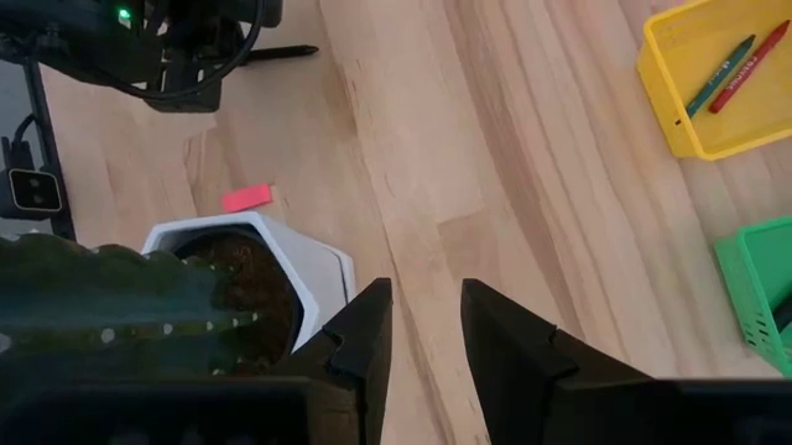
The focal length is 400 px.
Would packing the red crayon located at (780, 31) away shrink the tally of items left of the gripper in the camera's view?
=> no
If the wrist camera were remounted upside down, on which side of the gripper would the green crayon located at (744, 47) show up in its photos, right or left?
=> left
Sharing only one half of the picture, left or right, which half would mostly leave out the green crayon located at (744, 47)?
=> left
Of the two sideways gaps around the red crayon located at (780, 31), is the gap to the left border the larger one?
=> yes
